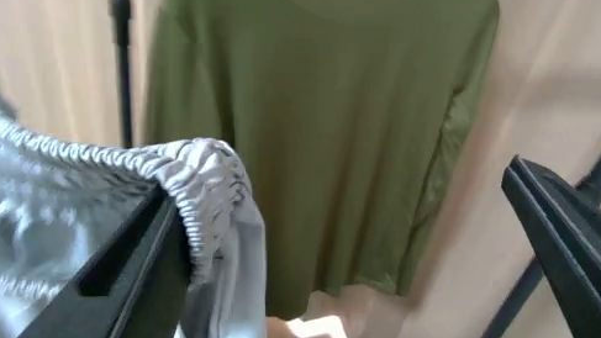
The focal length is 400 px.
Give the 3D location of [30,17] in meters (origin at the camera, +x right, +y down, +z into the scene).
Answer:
(-0.622, -0.348, 0.985)

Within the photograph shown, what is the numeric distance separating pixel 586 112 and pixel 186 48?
1.896 ft

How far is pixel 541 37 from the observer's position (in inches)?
21.97

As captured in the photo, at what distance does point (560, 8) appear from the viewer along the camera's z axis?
53.1cm

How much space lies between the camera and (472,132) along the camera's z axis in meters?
0.667

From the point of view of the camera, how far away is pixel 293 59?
0.499m

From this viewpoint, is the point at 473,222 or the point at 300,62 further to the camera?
the point at 473,222

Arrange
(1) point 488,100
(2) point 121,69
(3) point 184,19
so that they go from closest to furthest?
(3) point 184,19, (1) point 488,100, (2) point 121,69

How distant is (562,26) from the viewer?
0.540 m

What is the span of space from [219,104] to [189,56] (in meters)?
0.067

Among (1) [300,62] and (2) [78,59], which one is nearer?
(1) [300,62]

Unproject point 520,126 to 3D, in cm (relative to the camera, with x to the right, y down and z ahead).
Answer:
(35.6, -6.9, 62.9)

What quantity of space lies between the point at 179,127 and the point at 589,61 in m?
0.575

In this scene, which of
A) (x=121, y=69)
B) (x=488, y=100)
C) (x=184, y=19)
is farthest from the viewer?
(x=121, y=69)

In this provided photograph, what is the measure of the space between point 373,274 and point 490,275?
0.280 m

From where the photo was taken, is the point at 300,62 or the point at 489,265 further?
the point at 489,265

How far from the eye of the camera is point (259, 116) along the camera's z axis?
52.6 centimetres

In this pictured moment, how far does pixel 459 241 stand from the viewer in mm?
786

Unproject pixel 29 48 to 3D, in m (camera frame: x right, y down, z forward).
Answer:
(-0.662, -0.293, 1.041)

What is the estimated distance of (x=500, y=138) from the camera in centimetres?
65.1

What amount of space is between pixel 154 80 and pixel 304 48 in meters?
0.181

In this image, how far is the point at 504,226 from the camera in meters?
0.732

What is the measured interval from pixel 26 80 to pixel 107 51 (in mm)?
350
